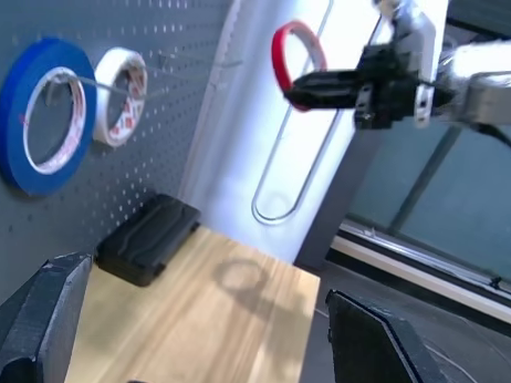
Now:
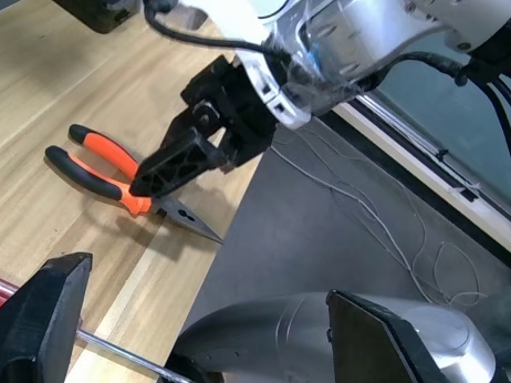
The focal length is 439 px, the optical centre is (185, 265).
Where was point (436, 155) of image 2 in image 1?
[490, 284]
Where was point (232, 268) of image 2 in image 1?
out of view
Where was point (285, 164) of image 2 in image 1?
hidden
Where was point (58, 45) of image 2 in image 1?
[110, 308]
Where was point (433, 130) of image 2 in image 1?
[476, 261]
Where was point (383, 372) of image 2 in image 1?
on the gripper
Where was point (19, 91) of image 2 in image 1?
[82, 359]
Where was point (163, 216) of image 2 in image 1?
out of view
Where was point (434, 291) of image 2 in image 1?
out of view
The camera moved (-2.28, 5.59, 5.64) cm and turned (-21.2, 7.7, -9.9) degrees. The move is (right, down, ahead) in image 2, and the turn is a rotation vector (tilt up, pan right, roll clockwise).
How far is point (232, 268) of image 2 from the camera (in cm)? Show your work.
Same point in image 1: out of view, so can't triangulate
Depth by eye: about 123.1 cm
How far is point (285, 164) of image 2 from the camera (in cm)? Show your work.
Same point in image 1: hidden, so can't triangulate
Depth by eye: about 159.9 cm
